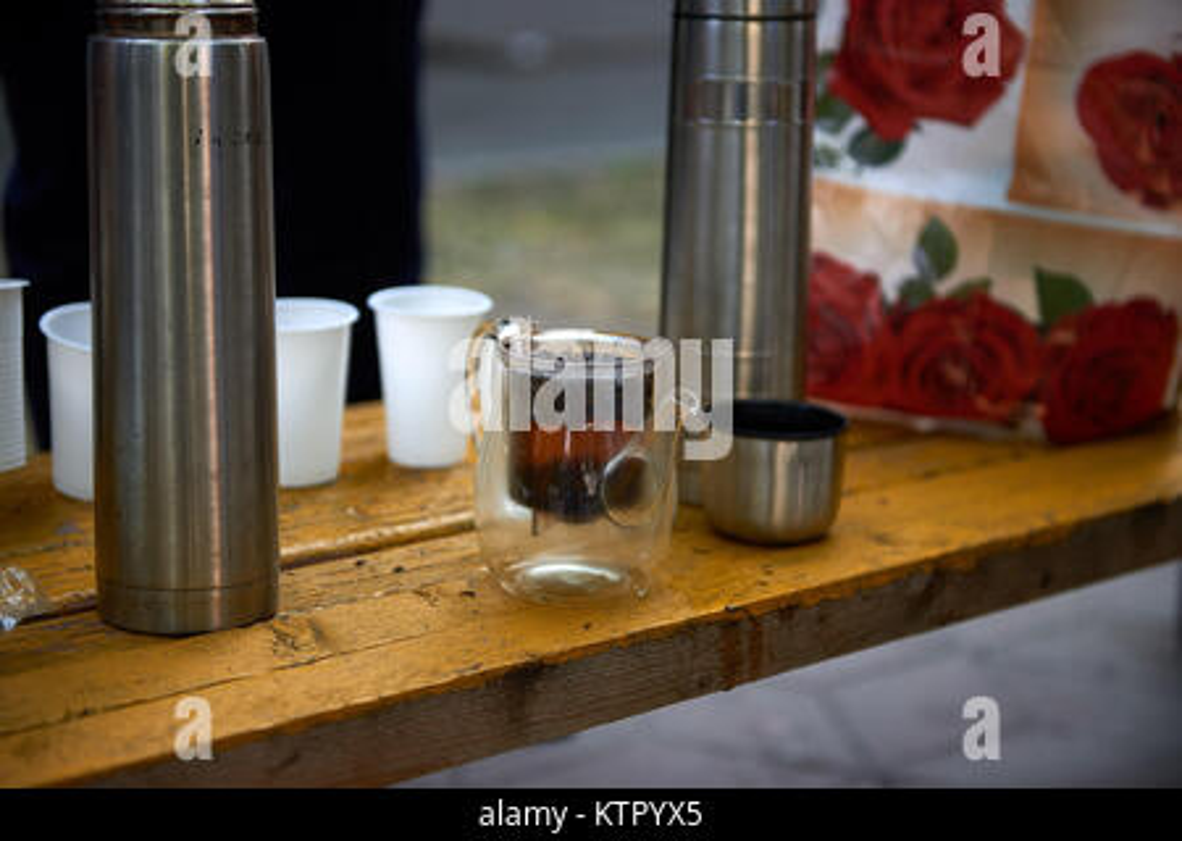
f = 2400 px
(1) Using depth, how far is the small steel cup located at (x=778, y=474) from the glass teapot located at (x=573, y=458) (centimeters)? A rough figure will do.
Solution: 12 centimeters
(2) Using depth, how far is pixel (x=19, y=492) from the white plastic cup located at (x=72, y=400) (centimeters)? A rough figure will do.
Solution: 7 centimeters
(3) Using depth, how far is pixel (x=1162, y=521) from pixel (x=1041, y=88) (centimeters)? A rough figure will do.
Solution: 25 centimeters
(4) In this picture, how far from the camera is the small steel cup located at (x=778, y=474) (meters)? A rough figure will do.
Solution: Somewhere near 1.15 meters.
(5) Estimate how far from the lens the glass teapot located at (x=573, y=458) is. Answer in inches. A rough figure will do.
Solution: 43 inches, roughly.
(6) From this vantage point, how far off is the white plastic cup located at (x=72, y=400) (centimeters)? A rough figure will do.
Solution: That's 116 centimeters.
